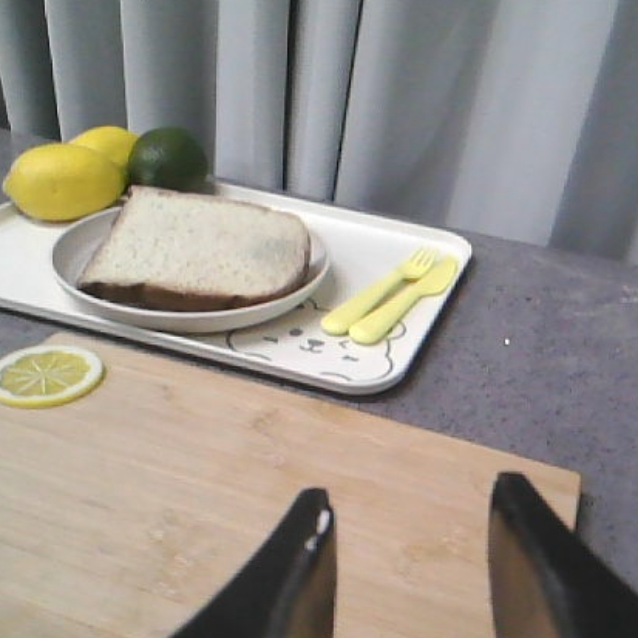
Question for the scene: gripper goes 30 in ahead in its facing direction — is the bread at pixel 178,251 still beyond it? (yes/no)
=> no
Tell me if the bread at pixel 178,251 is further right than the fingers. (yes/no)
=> no
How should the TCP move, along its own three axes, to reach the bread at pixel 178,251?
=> left by 6.3 in, then down by 2.4 in, then forward by 16.0 in
